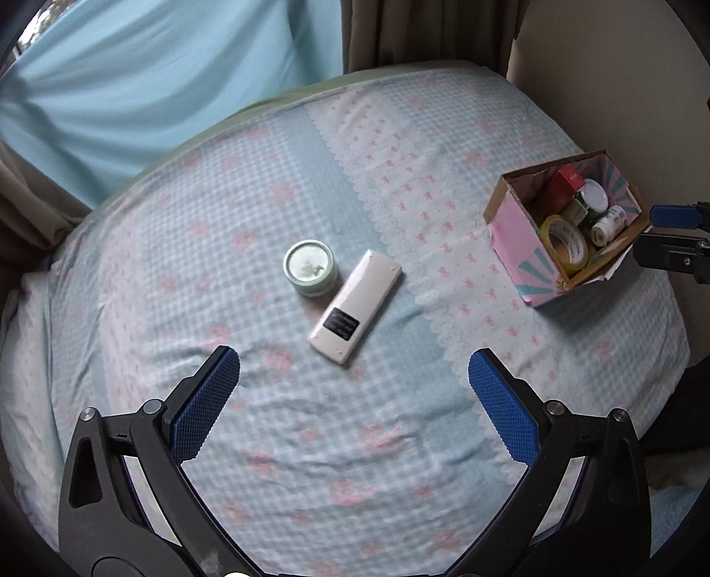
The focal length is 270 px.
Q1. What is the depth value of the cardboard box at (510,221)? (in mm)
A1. Roughly 327mm

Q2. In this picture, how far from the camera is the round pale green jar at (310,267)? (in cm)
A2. Roughly 35.5cm

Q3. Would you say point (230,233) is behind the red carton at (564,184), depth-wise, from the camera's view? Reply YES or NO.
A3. YES

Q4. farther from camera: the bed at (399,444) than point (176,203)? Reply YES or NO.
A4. NO

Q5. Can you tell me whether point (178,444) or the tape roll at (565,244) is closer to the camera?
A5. Point (178,444)

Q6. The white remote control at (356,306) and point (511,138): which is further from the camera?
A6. Point (511,138)

